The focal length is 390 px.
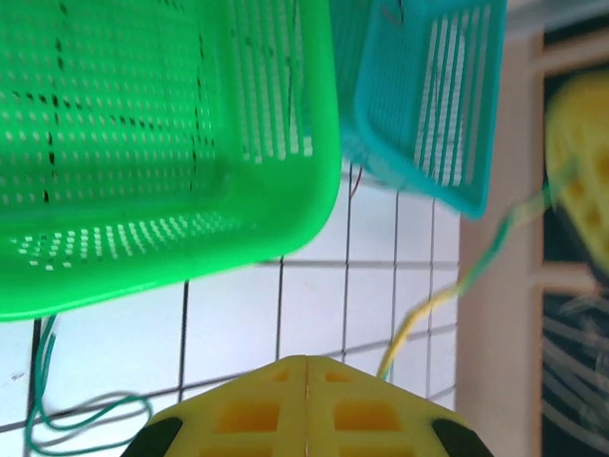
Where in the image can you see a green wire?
(80,425)

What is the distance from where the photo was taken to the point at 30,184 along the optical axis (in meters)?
0.23

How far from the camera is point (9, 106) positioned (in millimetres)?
228

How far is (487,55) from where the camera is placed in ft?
1.68

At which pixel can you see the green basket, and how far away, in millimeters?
[283, 229], 261 millimeters

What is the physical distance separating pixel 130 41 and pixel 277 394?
0.29 m

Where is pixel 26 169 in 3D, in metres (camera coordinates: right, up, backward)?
(-0.167, 0.035, -0.233)

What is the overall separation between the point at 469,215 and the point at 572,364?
33.8cm

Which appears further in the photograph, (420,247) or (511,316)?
(511,316)

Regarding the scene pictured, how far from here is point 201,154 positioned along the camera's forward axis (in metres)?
0.32

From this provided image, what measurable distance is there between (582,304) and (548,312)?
47mm

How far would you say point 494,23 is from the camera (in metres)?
0.52

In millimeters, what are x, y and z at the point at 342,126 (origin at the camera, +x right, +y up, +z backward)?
(31, 81, -315)

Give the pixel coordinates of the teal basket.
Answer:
[452, 188]

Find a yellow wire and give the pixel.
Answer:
(411, 322)

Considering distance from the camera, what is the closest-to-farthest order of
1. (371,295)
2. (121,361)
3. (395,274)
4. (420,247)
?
(121,361), (371,295), (395,274), (420,247)

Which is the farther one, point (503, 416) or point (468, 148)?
point (503, 416)

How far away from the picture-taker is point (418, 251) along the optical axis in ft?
1.86

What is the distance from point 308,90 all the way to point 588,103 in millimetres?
195

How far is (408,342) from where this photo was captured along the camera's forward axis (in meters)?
0.54

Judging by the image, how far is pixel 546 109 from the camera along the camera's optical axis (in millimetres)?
636
